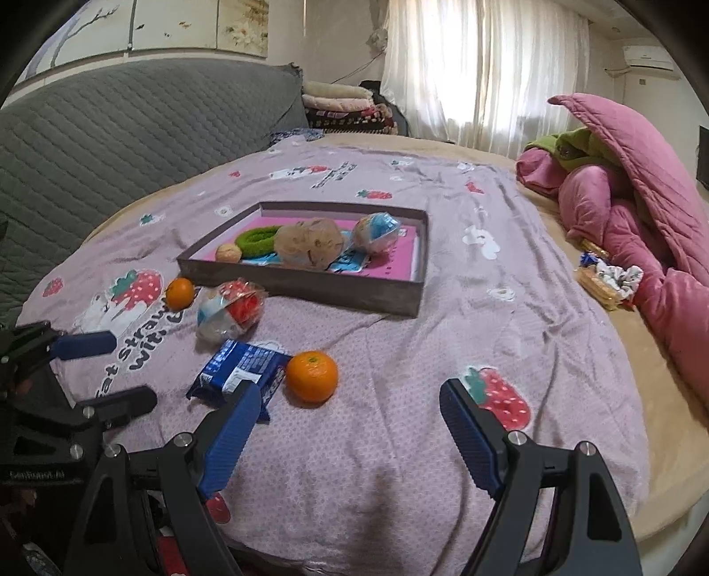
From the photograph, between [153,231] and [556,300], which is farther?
[153,231]

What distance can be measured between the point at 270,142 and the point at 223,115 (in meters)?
0.394

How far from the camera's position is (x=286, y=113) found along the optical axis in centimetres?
137.2

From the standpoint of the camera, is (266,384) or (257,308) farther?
(257,308)

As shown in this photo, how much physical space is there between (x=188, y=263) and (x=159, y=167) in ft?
2.461

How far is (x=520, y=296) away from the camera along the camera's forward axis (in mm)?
288

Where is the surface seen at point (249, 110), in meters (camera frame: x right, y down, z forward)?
(-0.531, -1.031, 1.051)

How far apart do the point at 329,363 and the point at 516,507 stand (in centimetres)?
16.6

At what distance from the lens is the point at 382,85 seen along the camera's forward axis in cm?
198.9

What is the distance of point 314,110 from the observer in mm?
1617

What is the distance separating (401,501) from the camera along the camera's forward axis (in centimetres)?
13.5

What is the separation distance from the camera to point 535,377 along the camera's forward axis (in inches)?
7.96

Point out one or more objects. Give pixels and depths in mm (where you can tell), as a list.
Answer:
- shallow brown box [310,288]: 268 mm
- grey quilted headboard [111,133]
- wrapped ball [379,231]: 297 mm
- blue snack packet [242,370]: 188 mm

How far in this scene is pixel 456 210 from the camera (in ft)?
1.631

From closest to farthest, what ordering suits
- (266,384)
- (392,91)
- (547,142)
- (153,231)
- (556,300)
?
(266,384)
(556,300)
(153,231)
(547,142)
(392,91)

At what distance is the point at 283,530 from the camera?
124 mm

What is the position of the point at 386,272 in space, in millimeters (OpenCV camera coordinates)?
(39, -42, 307)

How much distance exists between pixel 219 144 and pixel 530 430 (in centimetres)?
134.2
